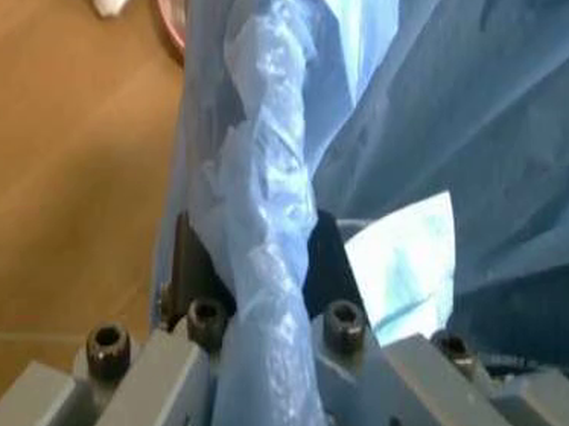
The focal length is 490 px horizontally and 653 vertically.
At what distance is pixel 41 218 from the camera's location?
44.9 centimetres

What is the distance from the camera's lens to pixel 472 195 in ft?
0.732

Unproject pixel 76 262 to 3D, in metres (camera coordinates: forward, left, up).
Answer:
(0.443, 0.195, -0.035)

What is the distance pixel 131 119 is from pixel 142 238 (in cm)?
10.3

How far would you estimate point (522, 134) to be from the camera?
208mm

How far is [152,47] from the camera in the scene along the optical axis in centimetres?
53.7

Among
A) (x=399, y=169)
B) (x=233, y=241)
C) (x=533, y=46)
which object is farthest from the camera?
(x=399, y=169)

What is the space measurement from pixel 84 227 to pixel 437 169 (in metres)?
0.348

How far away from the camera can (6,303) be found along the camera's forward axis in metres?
0.418

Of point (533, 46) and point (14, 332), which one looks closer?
point (533, 46)

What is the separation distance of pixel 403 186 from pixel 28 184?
0.382 meters

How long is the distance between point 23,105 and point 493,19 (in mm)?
456

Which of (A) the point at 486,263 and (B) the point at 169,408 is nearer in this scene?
(B) the point at 169,408

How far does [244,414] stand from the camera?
0.082 meters

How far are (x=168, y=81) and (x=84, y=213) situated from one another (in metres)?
0.145

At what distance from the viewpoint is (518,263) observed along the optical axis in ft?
0.748

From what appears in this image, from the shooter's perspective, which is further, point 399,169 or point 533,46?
point 399,169

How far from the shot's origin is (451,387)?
0.080m

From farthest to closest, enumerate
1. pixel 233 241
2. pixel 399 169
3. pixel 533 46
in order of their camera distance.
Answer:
pixel 399 169 → pixel 533 46 → pixel 233 241

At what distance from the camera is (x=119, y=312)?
436 mm

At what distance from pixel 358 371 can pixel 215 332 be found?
27 mm

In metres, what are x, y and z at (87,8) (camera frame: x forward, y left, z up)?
(0.539, 0.227, 0.178)

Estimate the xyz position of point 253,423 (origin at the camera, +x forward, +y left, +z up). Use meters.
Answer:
(0.081, 0.005, -0.026)
